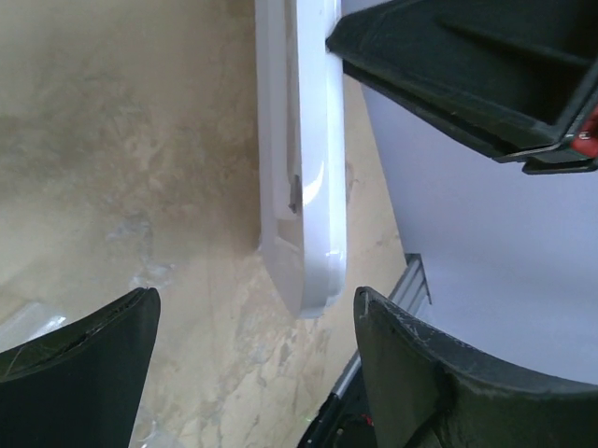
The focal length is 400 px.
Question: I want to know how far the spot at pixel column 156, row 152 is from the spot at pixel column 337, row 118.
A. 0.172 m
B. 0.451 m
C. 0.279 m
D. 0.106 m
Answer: A

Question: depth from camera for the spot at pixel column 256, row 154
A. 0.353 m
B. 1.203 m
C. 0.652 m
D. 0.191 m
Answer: A

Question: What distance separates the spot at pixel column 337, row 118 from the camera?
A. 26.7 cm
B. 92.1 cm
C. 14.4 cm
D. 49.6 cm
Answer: C

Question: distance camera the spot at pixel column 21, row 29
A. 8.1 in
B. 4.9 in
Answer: A

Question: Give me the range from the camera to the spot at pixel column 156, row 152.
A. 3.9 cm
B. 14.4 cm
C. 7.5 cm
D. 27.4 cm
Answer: D

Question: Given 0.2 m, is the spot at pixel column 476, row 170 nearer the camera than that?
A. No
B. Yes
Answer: A

